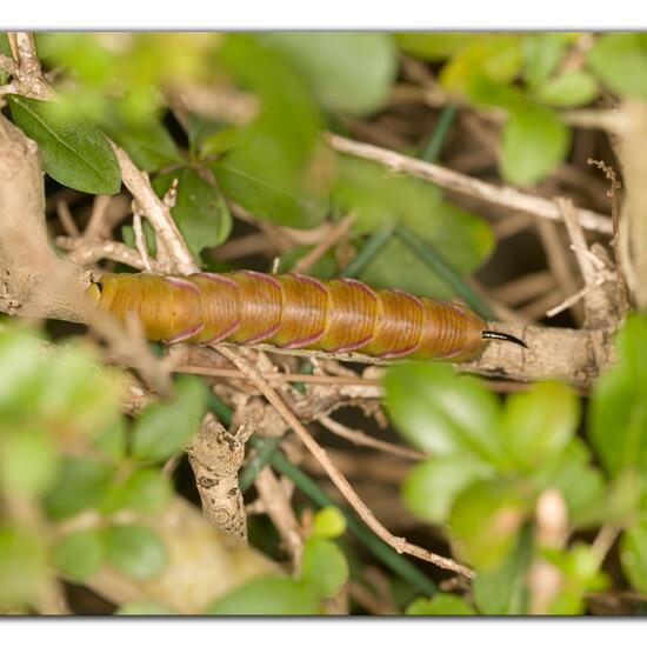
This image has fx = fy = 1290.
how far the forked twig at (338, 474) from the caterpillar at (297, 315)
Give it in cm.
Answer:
3.3
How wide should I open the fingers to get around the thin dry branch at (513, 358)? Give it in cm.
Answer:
1.2
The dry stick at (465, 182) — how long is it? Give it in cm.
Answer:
7.0
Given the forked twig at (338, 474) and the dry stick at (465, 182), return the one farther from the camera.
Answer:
dry stick
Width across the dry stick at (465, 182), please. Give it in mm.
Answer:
4
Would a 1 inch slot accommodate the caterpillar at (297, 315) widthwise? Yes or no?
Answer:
yes
